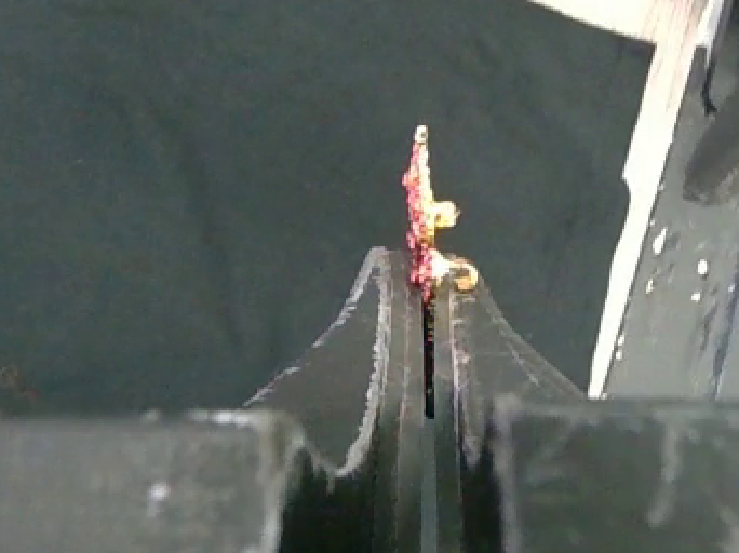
Q1. Depth estimate for the fabric at <87, 106>, please. [cm]
A1. Roughly 39.8cm from the viewpoint.

Q2. Looking at the image, how far left or right of the fingertips is the fabric at <87, 106>, in cm?
A2. Approximately 16.2cm left.

